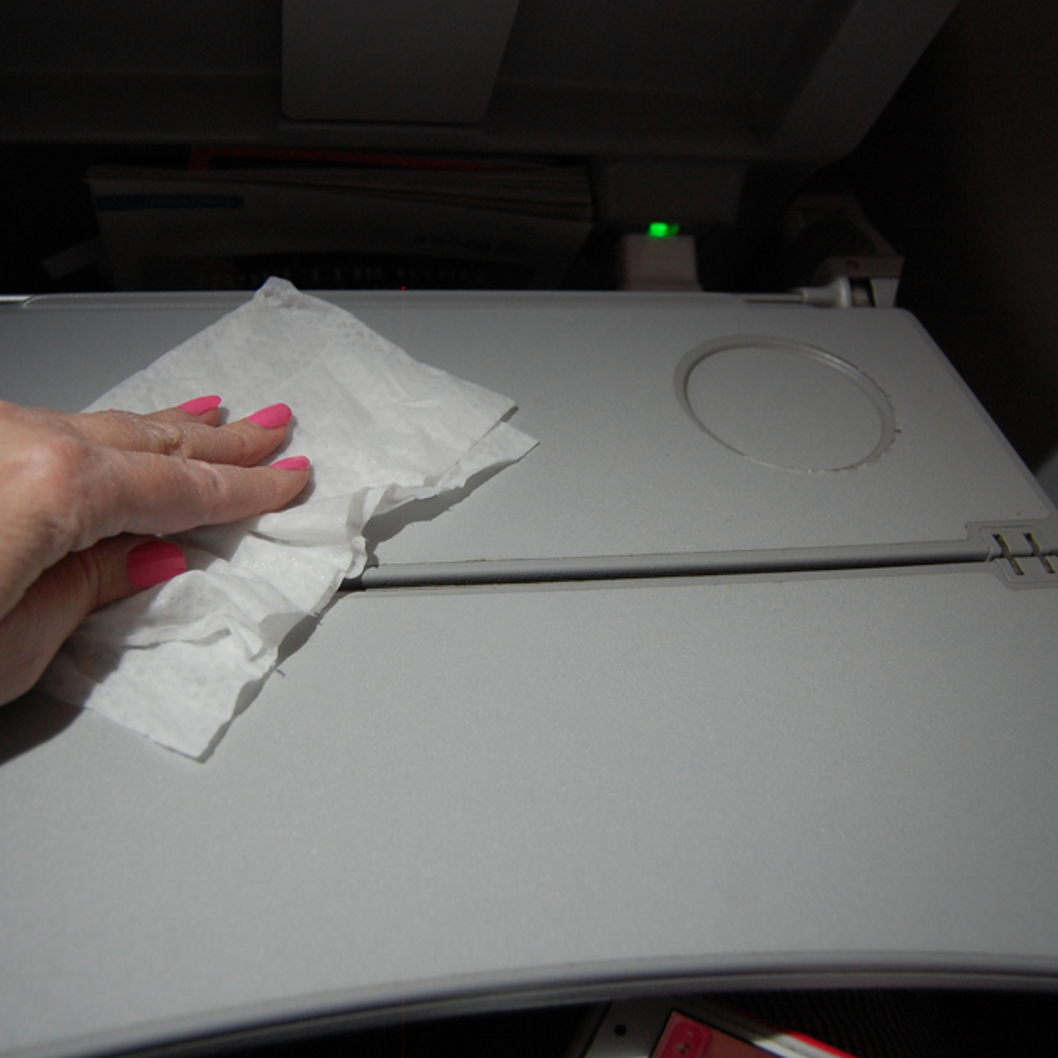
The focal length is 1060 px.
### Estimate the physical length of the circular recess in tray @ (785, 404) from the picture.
0.080 m

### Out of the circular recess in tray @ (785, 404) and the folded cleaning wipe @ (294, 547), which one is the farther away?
The circular recess in tray

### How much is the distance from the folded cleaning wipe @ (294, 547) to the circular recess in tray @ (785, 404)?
0.187 m

